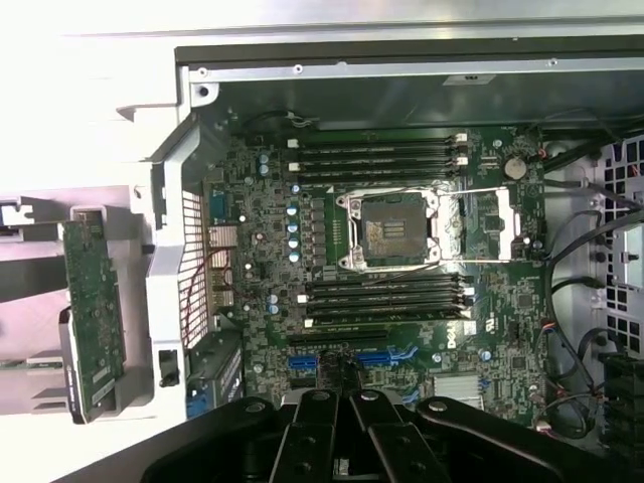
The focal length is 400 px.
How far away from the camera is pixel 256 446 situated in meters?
0.096

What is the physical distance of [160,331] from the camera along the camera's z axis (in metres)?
0.207

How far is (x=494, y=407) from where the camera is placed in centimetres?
36.9

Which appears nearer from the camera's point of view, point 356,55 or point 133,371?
point 356,55

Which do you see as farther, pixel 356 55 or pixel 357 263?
pixel 357 263

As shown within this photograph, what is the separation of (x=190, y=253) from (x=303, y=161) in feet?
0.436

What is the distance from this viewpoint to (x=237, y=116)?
0.892 feet

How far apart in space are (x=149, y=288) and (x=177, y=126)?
86 millimetres

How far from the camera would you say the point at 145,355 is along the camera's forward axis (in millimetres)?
373

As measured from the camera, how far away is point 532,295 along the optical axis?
367mm

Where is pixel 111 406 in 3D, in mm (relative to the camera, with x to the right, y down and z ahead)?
(-177, 135, 330)

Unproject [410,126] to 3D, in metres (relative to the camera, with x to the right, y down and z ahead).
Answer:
(0.079, -0.106, 0.350)

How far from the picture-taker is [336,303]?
0.357 metres

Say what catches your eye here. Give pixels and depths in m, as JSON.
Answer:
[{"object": "motherboard", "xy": [403, 292], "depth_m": 0.360}, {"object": "empty CPU socket", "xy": [392, 228], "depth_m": 0.358}]

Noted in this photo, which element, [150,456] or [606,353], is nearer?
[150,456]

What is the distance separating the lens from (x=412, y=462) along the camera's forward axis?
7.6 centimetres

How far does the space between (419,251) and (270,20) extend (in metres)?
0.254

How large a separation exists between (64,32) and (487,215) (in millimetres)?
426
